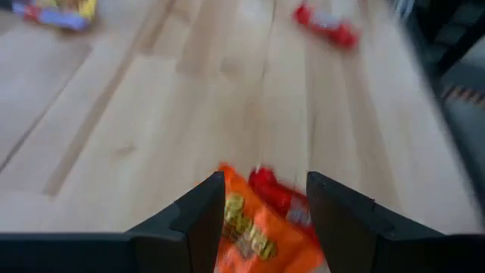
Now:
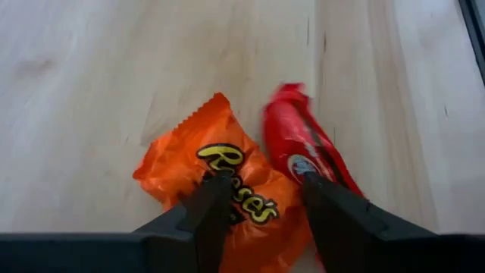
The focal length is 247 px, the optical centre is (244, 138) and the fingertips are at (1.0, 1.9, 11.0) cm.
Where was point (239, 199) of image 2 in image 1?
[249, 238]
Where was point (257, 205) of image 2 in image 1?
[261, 245]
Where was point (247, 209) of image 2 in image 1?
[254, 249]
